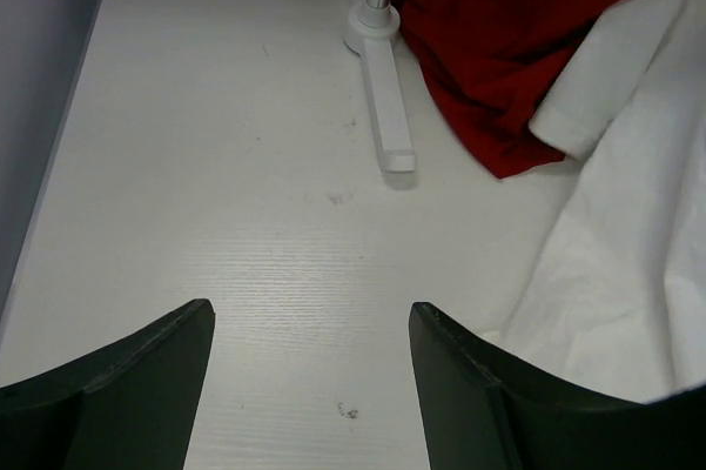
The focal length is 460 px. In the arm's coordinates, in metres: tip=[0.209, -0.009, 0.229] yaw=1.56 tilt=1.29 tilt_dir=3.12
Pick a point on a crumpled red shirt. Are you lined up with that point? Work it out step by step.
Crumpled red shirt: pixel (506, 62)
Spot straight below the gripper: (312, 394)
Offset right in the picture ≈ 0.177 m
Offset up in the picture ≈ 0.289 m
Picture right, in the arm's axes = (cos(yaw), sin(yaw)) = (cos(1.56), sin(1.56)) = (0.011, 1.000)
Picture up, in the arm's axes = (-sin(yaw), cos(yaw)) = (-1.000, 0.011)
Move = offset right × picture right + offset up × picture up = 0.177 × (0.011, 1.000) + 0.289 × (-1.000, 0.011) = (-0.287, 0.180) m
Target = tip + move = (0.209, -0.009) + (-0.287, 0.180) = (-0.078, 0.171) m
Length of the move = √((-0.287)² + 0.180²) = 0.339 m
Lined up (within 0.02 m)? 0.339 ≥ 0.02, so no
